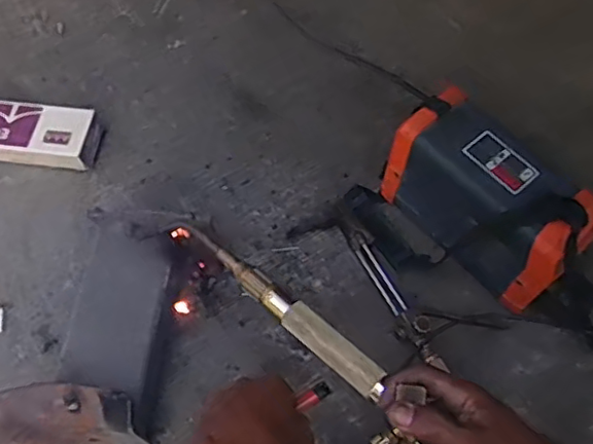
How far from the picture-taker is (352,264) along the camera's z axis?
0.829 meters

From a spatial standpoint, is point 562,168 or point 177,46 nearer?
point 177,46

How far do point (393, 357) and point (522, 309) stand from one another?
17.3 centimetres

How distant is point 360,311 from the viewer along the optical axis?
0.809m

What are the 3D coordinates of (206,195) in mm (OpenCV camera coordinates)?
(-126, -37, 881)

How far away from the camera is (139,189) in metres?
0.880

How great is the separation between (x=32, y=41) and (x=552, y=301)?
858mm

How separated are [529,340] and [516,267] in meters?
0.103

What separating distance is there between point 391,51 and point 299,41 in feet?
0.940

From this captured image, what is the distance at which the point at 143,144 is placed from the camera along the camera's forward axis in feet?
2.996

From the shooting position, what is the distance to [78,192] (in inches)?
34.34

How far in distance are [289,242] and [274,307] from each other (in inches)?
11.04

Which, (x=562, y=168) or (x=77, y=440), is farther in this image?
(x=562, y=168)

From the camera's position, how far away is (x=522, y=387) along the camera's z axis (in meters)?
0.779

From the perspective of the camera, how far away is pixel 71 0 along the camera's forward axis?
103.6 cm

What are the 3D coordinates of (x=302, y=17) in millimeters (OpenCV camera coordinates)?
(11, -374, 1144)

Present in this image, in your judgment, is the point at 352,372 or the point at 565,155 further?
the point at 565,155

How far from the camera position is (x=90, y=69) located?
0.975m

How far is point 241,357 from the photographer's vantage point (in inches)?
30.58

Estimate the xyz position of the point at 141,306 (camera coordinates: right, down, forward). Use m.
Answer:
(-0.173, 0.095, 0.703)

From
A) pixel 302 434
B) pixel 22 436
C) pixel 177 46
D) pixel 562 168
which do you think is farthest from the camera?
pixel 562 168

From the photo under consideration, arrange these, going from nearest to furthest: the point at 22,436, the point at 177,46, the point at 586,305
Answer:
the point at 22,436 < the point at 586,305 < the point at 177,46

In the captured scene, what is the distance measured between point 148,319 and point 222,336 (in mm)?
119
